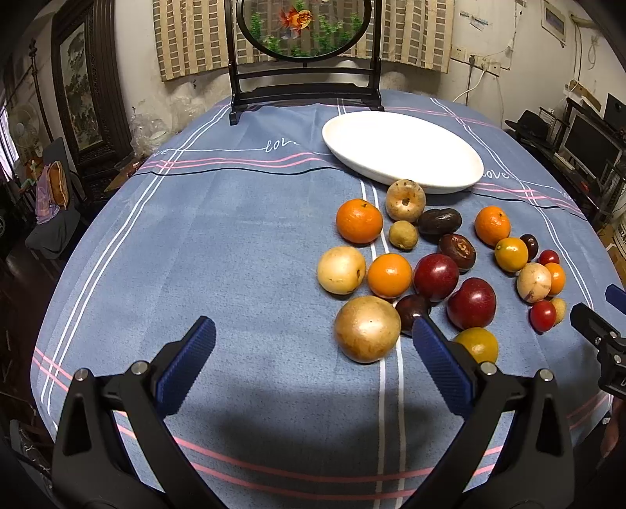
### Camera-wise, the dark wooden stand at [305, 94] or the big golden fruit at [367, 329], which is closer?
Going with the big golden fruit.

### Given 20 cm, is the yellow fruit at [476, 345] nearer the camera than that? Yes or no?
Yes.

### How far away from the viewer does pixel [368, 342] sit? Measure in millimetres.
It's 138 mm away.

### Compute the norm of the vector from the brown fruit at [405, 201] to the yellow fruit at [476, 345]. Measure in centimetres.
They're about 16 cm apart.

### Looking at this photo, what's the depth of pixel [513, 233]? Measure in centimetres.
Looks like 23 cm.

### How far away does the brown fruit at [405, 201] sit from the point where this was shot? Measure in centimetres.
23 cm, roughly.

